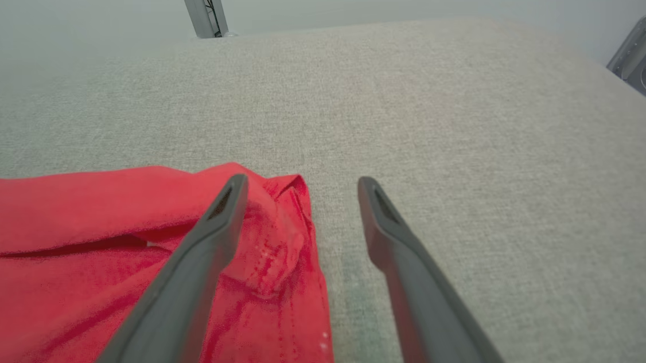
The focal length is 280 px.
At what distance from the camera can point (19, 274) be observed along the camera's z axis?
0.12m

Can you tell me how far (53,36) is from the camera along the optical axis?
1.748 feet

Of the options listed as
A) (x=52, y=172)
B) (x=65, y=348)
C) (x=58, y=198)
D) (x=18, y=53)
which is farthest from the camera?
(x=18, y=53)

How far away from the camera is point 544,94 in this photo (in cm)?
22.4

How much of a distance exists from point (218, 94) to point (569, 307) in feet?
0.83

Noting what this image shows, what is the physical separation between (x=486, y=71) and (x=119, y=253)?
0.30 metres

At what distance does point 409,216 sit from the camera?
0.15 meters

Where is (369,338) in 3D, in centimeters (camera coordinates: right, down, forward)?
(1.9, 6.6, 12.2)

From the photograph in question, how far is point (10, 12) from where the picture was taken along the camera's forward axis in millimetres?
483

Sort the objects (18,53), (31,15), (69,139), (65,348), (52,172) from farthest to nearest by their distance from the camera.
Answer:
1. (18,53)
2. (31,15)
3. (69,139)
4. (52,172)
5. (65,348)

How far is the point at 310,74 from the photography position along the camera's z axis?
0.797ft

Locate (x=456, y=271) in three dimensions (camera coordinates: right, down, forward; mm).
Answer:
(63, 42, 138)

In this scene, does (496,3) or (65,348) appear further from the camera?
(496,3)

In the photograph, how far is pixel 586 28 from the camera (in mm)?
640

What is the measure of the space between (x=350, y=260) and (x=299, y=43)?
0.784ft

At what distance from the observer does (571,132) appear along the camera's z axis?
0.646 feet

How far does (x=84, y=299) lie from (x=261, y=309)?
0.08 metres

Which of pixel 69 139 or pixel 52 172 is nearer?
pixel 52 172

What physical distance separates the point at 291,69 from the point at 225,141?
0.10m

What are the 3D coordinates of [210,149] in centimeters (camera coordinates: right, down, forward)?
(-7.5, -2.2, 18.4)

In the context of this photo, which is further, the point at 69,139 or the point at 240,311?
the point at 69,139

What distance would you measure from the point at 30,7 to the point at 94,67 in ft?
1.54

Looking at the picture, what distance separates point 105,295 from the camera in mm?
123
